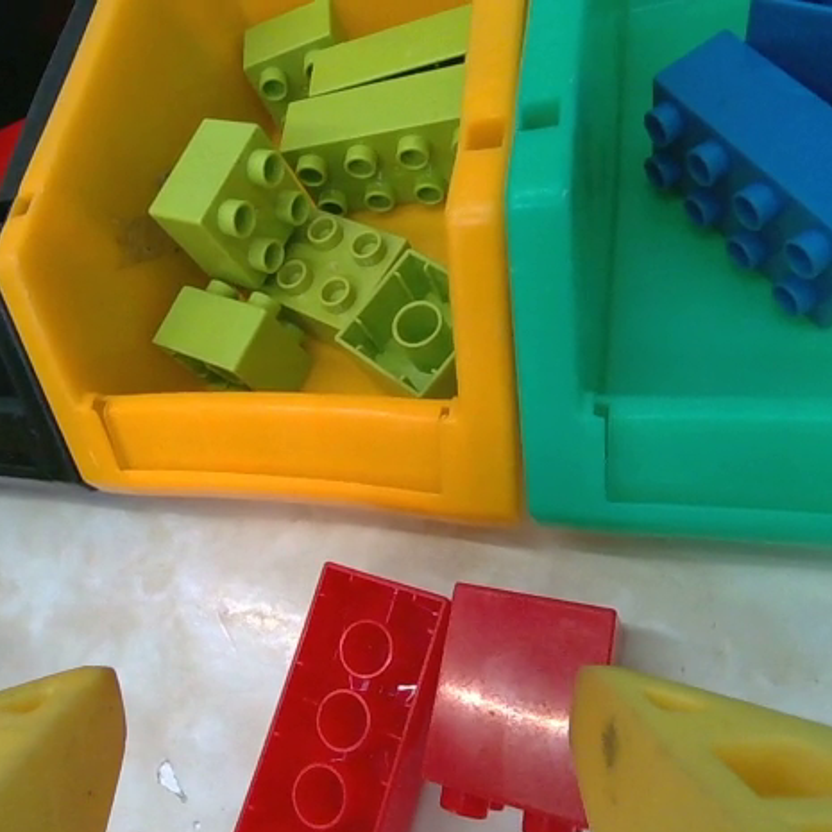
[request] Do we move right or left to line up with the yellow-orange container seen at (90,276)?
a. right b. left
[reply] b.
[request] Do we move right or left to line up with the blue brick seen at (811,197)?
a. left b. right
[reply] b.
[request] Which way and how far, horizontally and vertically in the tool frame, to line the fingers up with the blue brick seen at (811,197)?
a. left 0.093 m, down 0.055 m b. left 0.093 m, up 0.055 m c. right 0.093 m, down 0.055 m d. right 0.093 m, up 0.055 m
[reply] d.
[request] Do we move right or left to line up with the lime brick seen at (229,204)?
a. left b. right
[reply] a.
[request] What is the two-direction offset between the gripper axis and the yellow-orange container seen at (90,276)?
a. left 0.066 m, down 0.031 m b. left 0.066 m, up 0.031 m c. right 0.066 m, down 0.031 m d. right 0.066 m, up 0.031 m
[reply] b.
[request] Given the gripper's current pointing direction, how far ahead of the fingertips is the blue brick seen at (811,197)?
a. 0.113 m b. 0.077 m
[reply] b.
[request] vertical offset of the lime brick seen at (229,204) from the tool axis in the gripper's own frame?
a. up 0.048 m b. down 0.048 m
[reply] a.
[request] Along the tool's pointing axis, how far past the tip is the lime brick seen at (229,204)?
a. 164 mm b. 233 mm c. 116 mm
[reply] c.
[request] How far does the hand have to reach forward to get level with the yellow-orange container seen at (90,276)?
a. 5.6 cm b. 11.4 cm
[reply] b.
